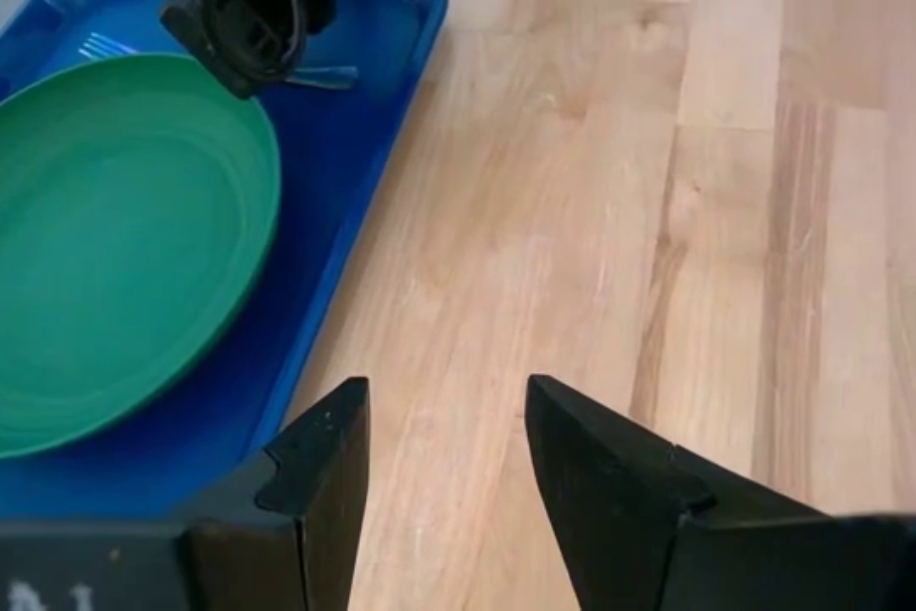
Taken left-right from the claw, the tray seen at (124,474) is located 145 mm to the left.
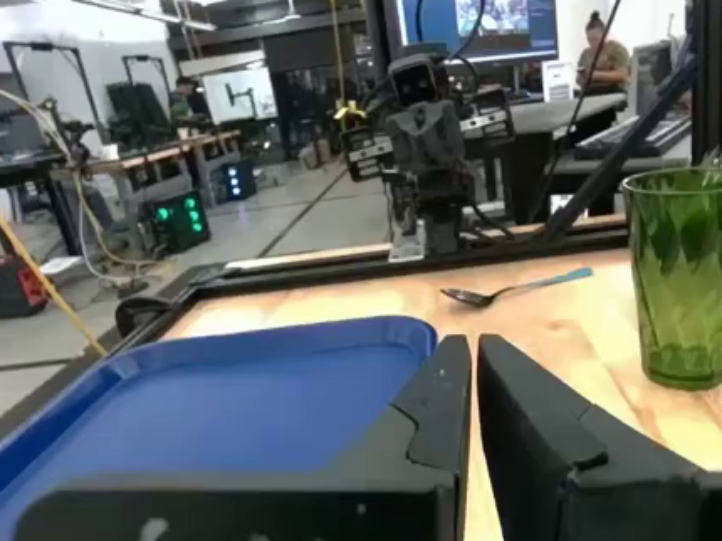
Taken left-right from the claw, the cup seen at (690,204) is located 165 mm to the right.
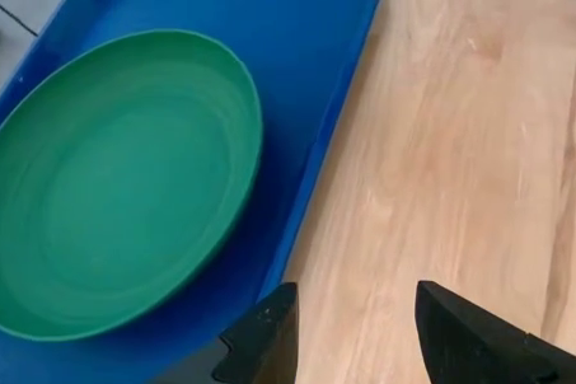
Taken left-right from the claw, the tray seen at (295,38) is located 32 mm to the left.
